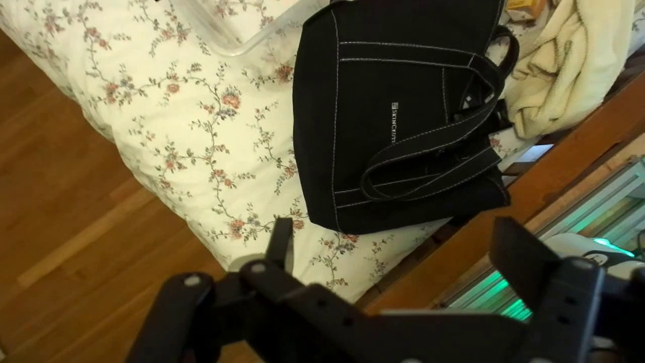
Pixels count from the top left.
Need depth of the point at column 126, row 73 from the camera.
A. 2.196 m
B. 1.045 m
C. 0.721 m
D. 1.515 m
C. 0.721 m
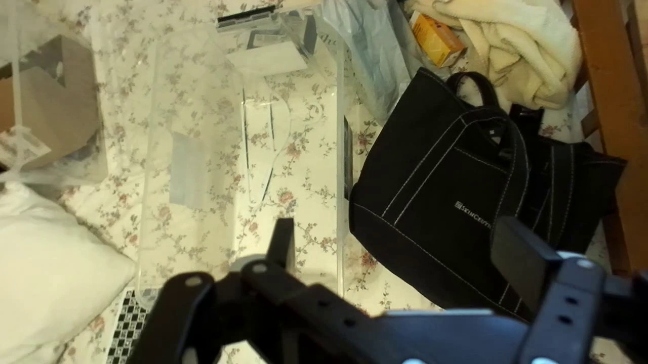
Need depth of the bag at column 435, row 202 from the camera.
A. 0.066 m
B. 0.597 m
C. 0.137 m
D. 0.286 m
B. 0.597 m
